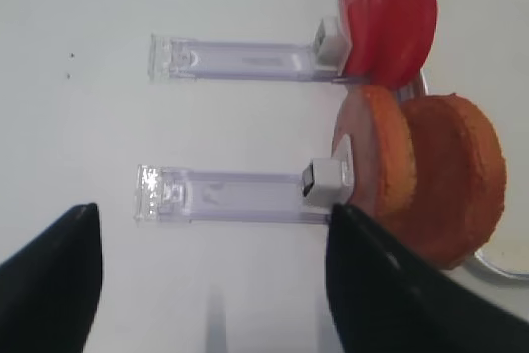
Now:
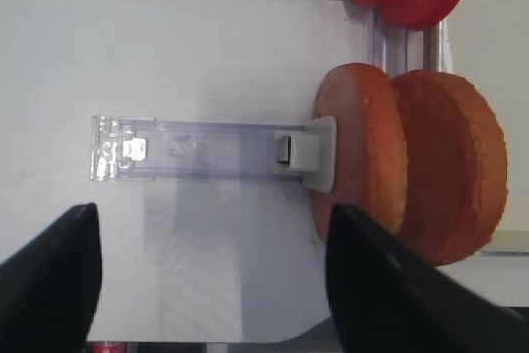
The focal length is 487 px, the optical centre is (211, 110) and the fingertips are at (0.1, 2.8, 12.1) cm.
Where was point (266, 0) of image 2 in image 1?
[281, 84]
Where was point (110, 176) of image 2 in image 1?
[151, 217]
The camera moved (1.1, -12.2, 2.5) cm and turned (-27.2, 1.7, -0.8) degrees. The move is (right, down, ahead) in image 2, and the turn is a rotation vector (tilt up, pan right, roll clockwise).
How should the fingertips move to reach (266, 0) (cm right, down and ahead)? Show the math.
Match in image 1: (281, 84)
Lens distortion: small
Without the rotation = (281, 84) rotated by (27.2, -1.7, 0.8) degrees = (278, -172)
Parallax in y = -172 - 0 = -172 px
Pixels from centre = -172 - 110 = -282 px
Depth = (focal length · move down - pixels from centre · move ahead) / parallax = (487 · (-12.2) - (-282) · 2.5) / (-172) = (-5941.4 - (-705)) / (-172) = -5236.4 / (-172) = 30.4 cm
Right of the camera = (x - centre x) · depth / focal length = (266 - 211) · 30.4 / 487 = 3.4 cm
Down from the camera = (y - centre y) · depth / focal length = (0 - 110) · 30.4 / 487 = -6.9 cm
From the fingertips = (right, down, depth) - fingertips = (3.4, -6.9, 30.4) - (0.1, 2.8, 12.1) = (3.3, -9.7, 18.3) cm
Would the fingertips close on that exact spot? no
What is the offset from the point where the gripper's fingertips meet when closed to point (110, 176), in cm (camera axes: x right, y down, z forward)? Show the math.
Match in image 1: (151, 217)
Lens distortion: small
Without the rotation = (151, 217) rotated by (27.2, -1.7, 0.8) degrees = (135, -20)
Parallax in y = -20 - 176 = -196 px
Pixels from centre = -20 - 110 = -130 px
Depth = (focal length · move down - pixels from centre · move ahead) / parallax = (487 · (-12.2) - (-130) · 2.5) / (-196) = (-5941.4 - (-325)) / (-196) = -5616.4 / (-196) = 28.7 cm
Right of the camera = (x - centre x) · depth / focal length = (110 - 211) · 28.7 / 487 = -6.0 cm
Down from the camera = (y - centre y) · depth / focal length = (176 - 110) · 28.7 / 487 = 3.9 cm
From the fingertips = (right, down, depth) - fingertips = (-6.0, 3.9, 28.7) - (0.1, 2.8, 12.1) = (-6.1, 1.1, 16.6) cm
Would the fingertips close on that exact spot? no
